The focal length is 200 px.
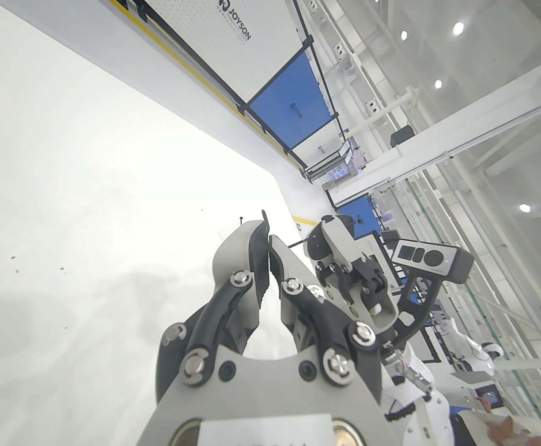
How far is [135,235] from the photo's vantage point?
0.231 metres

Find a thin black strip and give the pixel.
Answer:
(265, 216)

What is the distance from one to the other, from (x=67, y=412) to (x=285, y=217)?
573mm

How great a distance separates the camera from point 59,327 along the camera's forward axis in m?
0.150

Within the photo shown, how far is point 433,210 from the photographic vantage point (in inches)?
153.44

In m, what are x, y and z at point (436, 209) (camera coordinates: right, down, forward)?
(3.438, -0.531, 3.840)

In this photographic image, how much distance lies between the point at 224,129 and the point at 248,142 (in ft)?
1.229

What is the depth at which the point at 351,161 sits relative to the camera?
3397 millimetres

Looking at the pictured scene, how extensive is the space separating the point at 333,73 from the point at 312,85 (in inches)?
89.47

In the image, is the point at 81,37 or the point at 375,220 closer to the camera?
the point at 81,37

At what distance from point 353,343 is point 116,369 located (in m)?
0.211

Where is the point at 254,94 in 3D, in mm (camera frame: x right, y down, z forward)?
(-156, -1645, 2214)

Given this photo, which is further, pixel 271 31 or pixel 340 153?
pixel 340 153

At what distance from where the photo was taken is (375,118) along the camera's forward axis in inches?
141.89

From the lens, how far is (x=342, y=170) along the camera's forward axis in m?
3.612

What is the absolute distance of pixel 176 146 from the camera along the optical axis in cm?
35.5

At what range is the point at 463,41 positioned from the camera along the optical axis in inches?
96.12

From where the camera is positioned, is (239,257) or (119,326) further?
(119,326)
